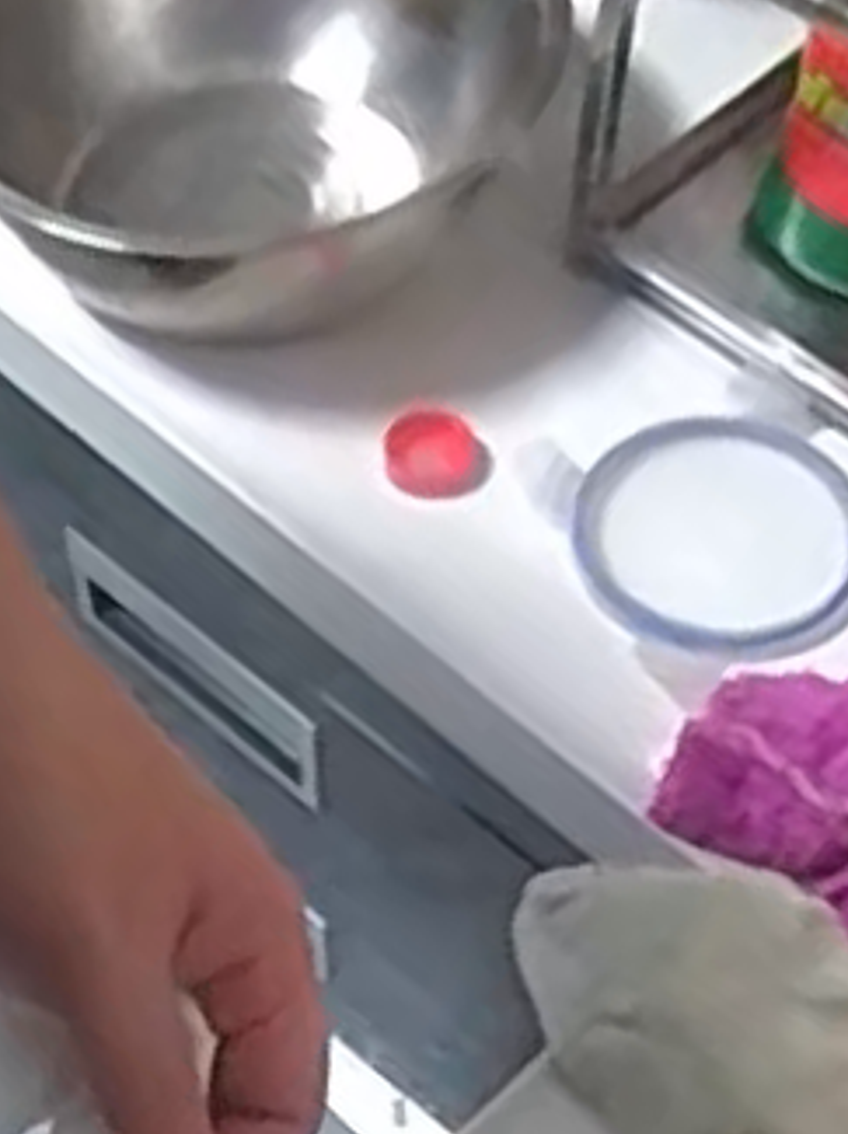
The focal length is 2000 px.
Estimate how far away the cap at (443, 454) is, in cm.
72.1
